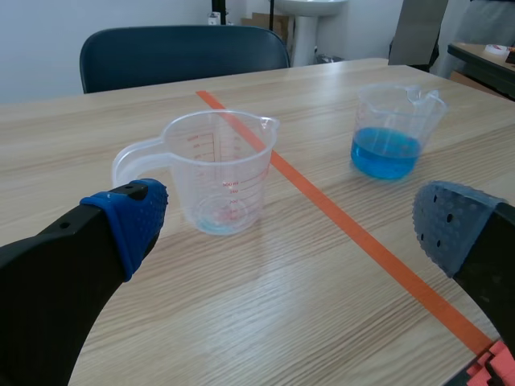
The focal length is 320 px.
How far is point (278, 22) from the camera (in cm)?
237.4
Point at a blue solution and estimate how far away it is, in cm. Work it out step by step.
Pixel: (383, 153)
Edge pixels: (353, 142), (415, 163)
Size in pixels = sqrt((415 - 353)^2 + (163 - 142)^2) = 65 px
Real size ≈ 7.4 cm
Distance = focal length * real size / size in pixels = 320 * 7.4 / 65 = 36.4 cm
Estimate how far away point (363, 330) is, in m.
0.220
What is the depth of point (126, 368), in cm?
19.2
